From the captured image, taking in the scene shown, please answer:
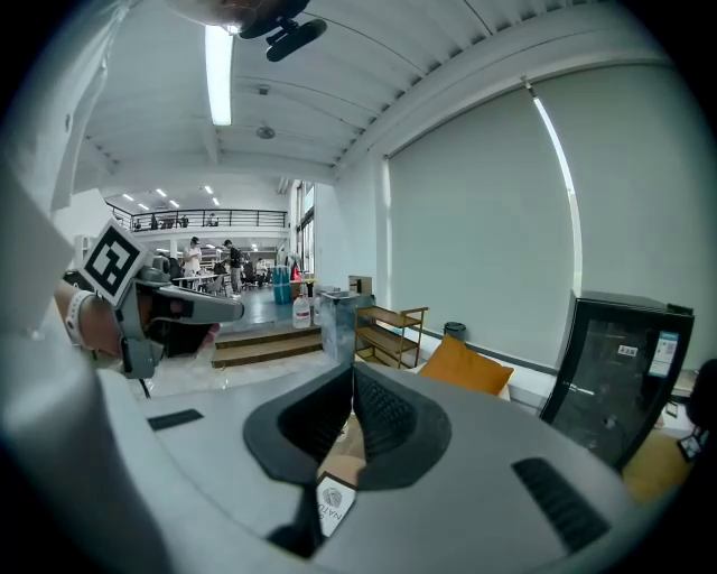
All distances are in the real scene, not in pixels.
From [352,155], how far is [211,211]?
652.4 cm

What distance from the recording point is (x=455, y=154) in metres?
1.129

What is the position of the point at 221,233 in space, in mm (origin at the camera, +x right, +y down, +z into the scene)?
(-5284, -1930, 5405)

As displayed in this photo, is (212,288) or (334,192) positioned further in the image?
(334,192)

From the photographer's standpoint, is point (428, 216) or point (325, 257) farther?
point (325, 257)

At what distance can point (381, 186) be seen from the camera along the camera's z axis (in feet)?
6.115

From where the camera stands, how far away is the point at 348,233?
2.407m

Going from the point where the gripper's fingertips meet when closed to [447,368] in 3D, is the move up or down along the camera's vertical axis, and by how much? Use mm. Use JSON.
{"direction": "down", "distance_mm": 509}

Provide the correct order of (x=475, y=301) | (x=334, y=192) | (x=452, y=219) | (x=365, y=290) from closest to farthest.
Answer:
(x=475, y=301) → (x=452, y=219) → (x=365, y=290) → (x=334, y=192)

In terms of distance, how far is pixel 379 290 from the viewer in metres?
1.951

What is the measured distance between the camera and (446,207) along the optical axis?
130.5 cm

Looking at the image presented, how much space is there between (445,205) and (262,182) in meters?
7.112

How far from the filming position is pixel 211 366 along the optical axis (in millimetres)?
1475

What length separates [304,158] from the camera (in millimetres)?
2199

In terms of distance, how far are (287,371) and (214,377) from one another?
82.7 centimetres

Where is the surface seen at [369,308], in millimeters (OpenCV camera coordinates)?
(124, 270, 1777)

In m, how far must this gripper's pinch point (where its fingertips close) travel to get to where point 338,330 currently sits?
1.689

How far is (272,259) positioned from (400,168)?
6.171m

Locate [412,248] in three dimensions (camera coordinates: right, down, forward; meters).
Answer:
(0.573, -0.364, 1.687)

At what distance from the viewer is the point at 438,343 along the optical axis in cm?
147.1

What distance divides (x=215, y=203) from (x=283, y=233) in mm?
3012

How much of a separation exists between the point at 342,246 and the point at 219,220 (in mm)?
6118

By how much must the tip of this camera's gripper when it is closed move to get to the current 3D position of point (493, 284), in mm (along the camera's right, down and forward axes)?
(998, -47, 935)

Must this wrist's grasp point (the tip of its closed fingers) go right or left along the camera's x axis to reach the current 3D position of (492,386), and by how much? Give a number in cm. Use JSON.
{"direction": "right", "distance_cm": 77.4}

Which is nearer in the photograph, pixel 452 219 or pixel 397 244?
pixel 452 219

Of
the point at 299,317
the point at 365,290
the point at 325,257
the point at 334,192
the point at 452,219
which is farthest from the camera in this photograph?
the point at 325,257

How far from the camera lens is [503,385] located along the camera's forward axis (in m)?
0.689
